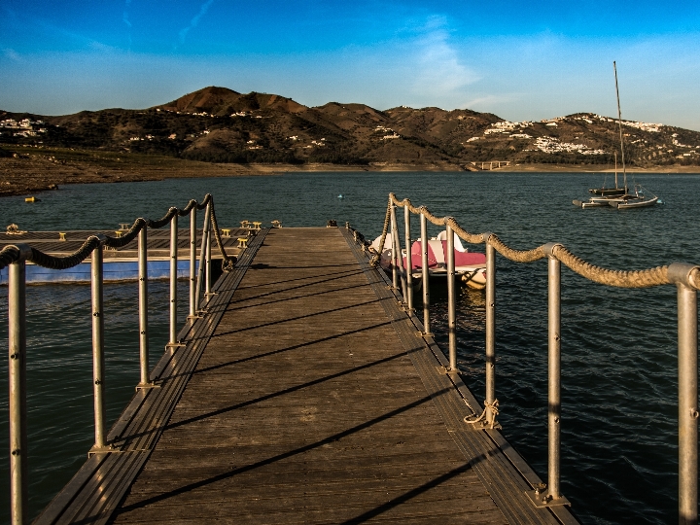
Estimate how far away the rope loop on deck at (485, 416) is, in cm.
517.6
